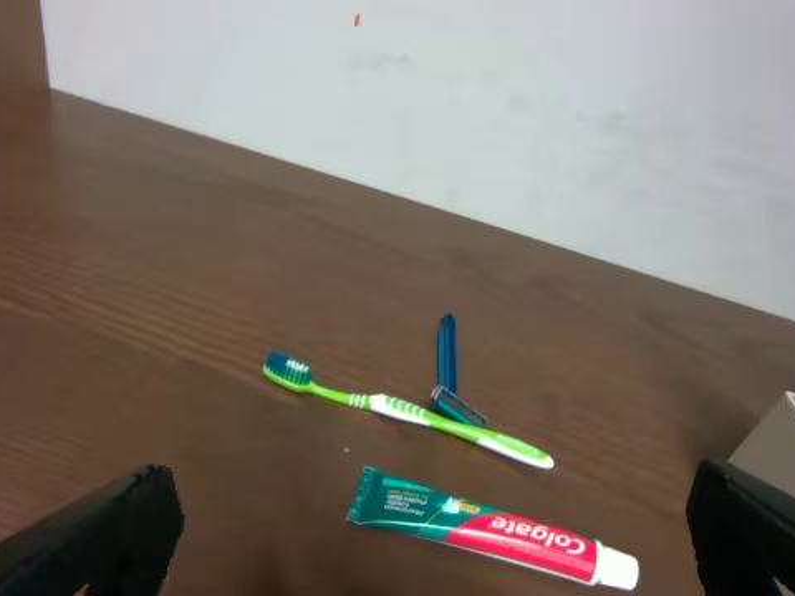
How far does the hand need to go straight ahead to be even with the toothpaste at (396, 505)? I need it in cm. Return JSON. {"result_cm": 12.5}
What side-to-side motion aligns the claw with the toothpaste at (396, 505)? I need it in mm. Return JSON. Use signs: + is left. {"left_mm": 12}
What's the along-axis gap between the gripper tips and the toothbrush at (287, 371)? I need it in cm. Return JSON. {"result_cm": 20.5}
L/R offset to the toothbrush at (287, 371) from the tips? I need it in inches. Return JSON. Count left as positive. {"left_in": 3.2}
